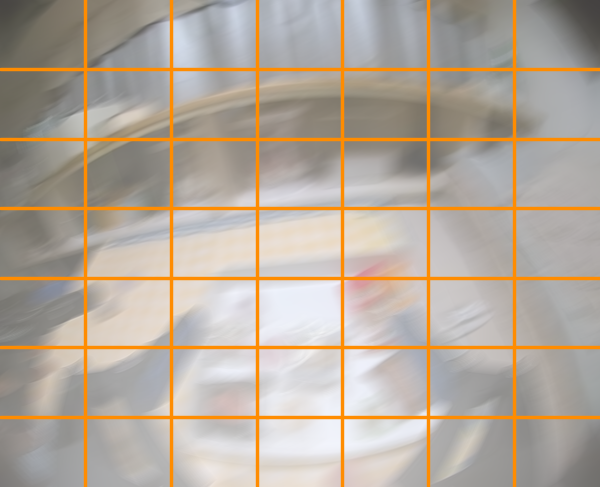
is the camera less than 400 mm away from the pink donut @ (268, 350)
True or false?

true

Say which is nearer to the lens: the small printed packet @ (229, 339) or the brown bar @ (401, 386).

the brown bar

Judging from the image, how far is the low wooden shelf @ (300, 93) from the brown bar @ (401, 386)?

496 mm

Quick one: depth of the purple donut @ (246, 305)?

338 mm

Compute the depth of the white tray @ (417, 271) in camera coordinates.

302 mm

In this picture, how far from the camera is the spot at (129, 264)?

425 mm

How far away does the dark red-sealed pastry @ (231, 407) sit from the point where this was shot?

204 mm

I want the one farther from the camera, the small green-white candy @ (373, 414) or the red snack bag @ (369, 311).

the red snack bag

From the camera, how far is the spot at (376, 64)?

530 mm

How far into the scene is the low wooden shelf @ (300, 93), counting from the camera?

374 mm

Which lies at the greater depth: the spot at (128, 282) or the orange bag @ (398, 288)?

the spot at (128, 282)

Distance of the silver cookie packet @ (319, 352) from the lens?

248 mm

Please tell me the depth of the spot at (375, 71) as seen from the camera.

544 mm

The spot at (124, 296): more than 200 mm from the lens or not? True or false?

true

